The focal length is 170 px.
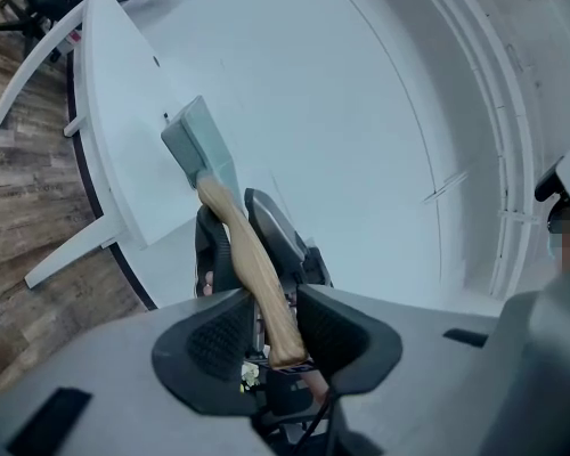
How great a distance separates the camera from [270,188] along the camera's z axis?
59.4cm

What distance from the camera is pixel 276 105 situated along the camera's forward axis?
52.4 cm

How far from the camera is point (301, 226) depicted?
630 millimetres

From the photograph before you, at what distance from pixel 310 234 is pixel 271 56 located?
0.717 meters

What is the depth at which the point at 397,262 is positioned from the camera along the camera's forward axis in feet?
2.430

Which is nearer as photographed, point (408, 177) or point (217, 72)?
point (217, 72)

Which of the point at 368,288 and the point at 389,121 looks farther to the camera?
the point at 368,288

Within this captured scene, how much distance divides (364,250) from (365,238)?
0.051m

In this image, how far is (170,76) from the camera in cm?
43.8

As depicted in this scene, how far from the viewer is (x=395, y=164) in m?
0.602

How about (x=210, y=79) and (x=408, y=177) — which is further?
(x=408, y=177)

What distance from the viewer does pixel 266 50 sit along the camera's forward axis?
18.22 inches

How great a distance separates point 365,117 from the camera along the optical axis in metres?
0.552

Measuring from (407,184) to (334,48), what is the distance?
0.652 metres

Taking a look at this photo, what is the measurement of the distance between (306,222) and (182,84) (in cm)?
72.3

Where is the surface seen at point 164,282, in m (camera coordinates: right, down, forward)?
(-0.563, 0.275, 0.706)

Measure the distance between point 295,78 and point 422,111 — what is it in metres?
0.583

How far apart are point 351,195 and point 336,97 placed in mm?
381

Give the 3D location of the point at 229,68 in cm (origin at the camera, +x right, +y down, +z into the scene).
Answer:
(-20.4, -60.2, 46.9)

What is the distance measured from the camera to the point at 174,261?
2.232ft

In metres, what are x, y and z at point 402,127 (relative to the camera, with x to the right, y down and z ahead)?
(0.501, -0.400, 0.569)
